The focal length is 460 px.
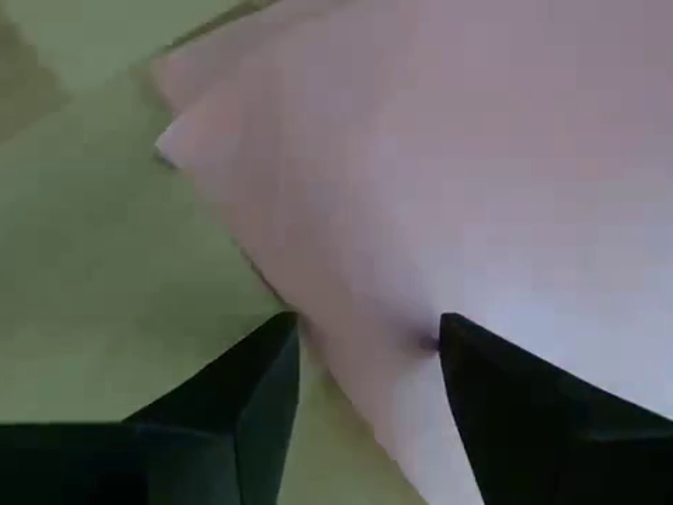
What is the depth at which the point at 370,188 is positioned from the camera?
0.12 m

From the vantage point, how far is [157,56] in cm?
10.7

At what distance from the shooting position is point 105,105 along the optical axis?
10.1cm

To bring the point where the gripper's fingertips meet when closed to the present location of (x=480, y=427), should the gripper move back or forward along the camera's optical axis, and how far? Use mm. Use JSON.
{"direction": "back", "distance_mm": 25}

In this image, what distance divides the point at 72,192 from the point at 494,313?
110 mm

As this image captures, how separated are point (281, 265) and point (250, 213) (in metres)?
0.01

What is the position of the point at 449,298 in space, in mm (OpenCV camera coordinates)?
(30, 12, 124)

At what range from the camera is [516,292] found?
0.13 m

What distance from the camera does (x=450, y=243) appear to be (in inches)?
4.97

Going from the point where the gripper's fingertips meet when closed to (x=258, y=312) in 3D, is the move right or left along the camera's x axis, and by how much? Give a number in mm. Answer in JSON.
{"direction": "left", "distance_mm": 27}

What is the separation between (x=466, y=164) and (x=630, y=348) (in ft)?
0.26

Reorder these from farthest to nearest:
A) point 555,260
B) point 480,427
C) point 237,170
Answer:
point 555,260 → point 237,170 → point 480,427

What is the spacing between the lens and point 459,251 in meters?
0.13

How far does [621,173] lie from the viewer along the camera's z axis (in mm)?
153

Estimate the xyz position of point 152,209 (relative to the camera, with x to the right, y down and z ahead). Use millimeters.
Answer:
(-41, -10, 101)

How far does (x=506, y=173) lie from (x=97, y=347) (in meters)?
0.12

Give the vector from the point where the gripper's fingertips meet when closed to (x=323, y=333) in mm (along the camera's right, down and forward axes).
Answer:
(-12, 1, 1)

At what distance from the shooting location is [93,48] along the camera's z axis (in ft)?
0.34

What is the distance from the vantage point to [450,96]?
0.438ft

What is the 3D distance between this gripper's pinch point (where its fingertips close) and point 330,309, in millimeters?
12

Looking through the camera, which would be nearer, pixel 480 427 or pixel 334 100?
pixel 480 427

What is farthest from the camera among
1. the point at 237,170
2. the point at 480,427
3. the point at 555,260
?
the point at 555,260

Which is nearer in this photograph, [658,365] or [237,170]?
[237,170]

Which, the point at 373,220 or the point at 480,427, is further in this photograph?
the point at 373,220

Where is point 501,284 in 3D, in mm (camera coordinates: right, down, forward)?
(47, 9, 130)

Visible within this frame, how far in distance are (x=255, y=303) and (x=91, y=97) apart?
0.194 ft

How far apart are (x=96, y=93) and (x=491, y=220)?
107 millimetres
